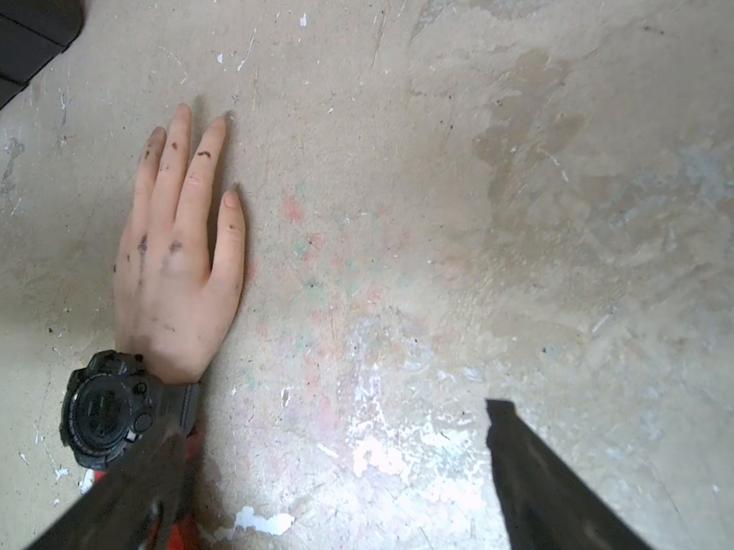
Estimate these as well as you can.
Prompt: Do I correct left or right to get aligned with the watch near (107, 412)?
Response: left

